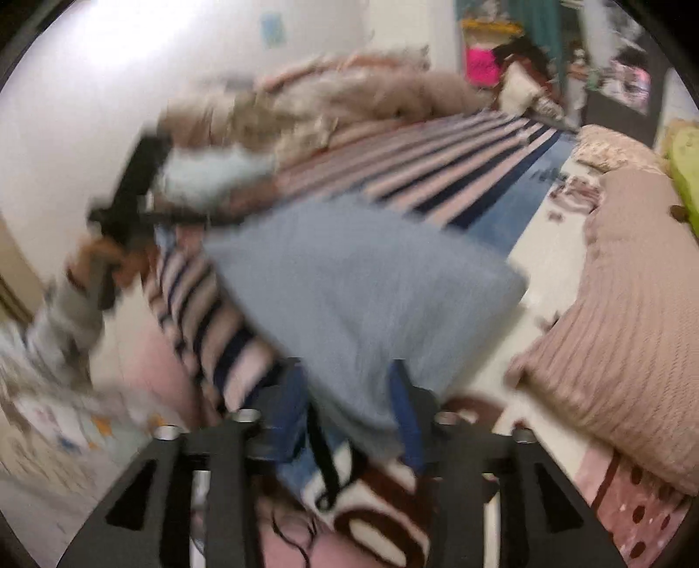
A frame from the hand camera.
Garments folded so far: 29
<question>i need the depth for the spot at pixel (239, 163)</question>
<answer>40.7 centimeters</answer>
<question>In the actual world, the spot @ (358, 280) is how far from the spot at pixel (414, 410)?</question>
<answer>16.2 centimeters</answer>
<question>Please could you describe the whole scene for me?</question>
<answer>A plain grey-blue cloth lies on a bed with patterned and striped bedding, with the black jaws of a gripper in the foreground. On the left, a hand holds another dark device. Pillows lie along the right side, and a pile of rumpled fabric and some household clutter are in the background.</answer>
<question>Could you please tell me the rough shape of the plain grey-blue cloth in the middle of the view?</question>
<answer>Roughly a four-sided shape</answer>
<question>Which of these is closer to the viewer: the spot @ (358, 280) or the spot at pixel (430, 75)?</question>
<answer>the spot @ (358, 280)</answer>
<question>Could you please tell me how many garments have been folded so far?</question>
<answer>So far, 29 garments have been folded.</answer>
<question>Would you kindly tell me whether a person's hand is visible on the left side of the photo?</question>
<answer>Yes, it is.</answer>
